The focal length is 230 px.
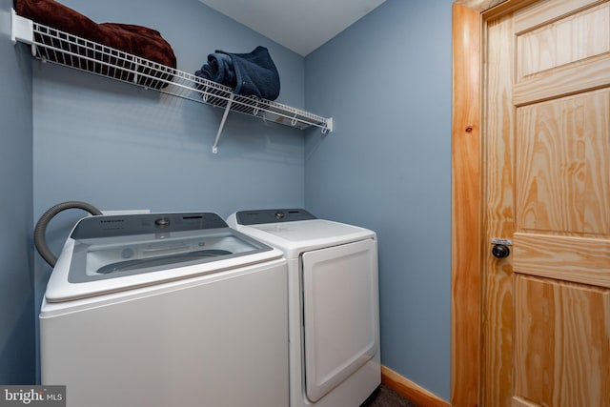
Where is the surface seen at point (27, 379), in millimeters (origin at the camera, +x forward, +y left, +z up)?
(1016, 1207, -766)

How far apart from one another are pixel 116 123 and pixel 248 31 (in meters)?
1.22

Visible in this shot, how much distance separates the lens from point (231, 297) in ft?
2.76

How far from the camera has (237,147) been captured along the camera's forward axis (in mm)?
1809

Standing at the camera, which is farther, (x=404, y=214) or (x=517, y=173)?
(x=404, y=214)

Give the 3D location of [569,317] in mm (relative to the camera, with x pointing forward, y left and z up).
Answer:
(1018, -1151, -498)

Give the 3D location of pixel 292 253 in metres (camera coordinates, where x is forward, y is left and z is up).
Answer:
(1.03, 0.06, -0.22)

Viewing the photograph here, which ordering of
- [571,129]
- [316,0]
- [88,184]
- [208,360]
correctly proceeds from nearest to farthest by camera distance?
[208,360] → [571,129] → [88,184] → [316,0]

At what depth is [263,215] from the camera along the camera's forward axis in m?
1.68

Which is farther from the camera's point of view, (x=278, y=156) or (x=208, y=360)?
(x=278, y=156)

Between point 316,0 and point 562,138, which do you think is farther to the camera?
point 316,0

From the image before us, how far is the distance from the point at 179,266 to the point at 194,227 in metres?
0.62

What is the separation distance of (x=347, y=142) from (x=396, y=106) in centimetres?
43

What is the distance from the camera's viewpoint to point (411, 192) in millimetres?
1444

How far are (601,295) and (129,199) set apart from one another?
2312mm

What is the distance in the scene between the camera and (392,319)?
1539 millimetres

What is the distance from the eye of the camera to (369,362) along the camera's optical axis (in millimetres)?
1387

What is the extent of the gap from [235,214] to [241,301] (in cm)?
80

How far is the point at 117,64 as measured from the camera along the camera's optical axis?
1.19 m

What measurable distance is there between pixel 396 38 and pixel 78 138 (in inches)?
76.1

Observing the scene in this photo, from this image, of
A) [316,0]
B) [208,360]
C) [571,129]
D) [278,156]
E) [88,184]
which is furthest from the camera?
[278,156]

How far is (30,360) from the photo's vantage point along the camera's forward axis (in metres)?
1.06

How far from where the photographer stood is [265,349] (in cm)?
93
